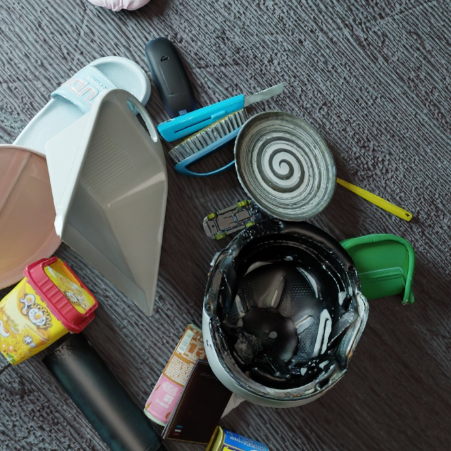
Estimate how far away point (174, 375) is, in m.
0.863
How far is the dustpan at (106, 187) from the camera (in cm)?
80.8
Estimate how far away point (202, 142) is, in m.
0.888
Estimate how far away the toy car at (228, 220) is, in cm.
92.4
